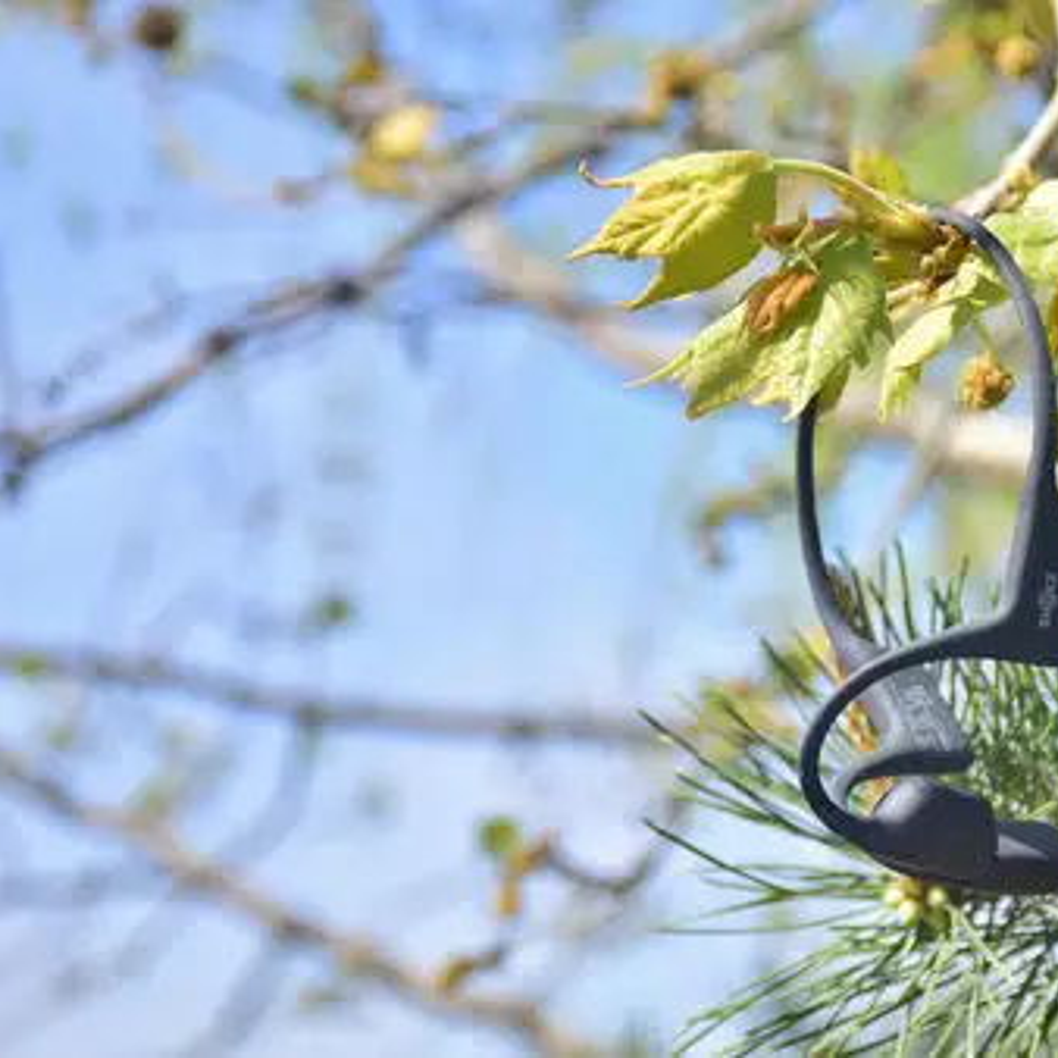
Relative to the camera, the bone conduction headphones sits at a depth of 59.2 cm.
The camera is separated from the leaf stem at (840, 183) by 60.1 cm.
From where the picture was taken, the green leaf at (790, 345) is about 58.1 cm away.
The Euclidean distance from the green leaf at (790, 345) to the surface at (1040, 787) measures 15.2 cm.
